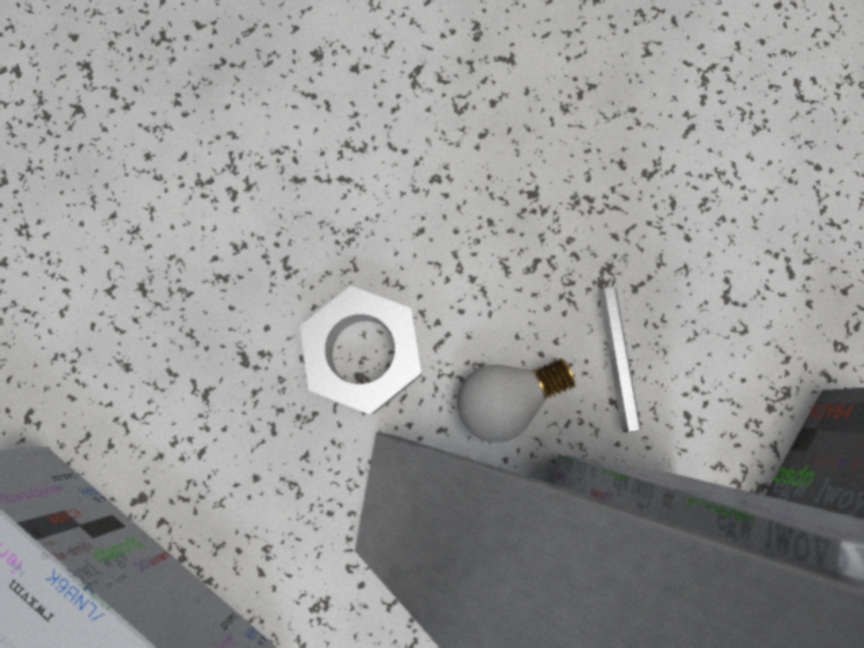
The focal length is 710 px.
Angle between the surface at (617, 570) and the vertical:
18°
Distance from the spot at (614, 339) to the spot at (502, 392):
5.1 cm
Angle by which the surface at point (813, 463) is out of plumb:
0°
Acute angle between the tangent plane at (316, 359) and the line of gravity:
90°
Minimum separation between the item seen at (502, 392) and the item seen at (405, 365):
1.4 cm
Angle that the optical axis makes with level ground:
83°
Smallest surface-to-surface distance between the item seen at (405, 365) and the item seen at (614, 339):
6.9 cm
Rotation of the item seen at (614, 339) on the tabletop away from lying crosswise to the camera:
82°
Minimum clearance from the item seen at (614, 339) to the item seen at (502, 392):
1.8 cm
